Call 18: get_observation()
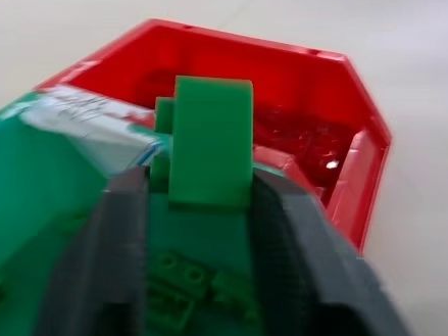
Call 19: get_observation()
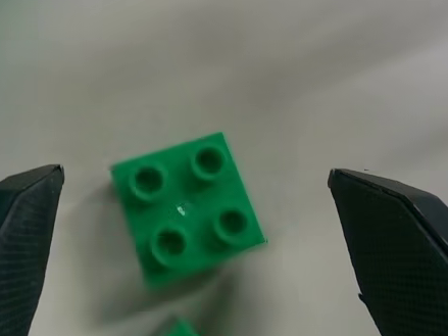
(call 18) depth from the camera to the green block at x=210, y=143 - 0.094m.
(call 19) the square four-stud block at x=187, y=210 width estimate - 0.032m.
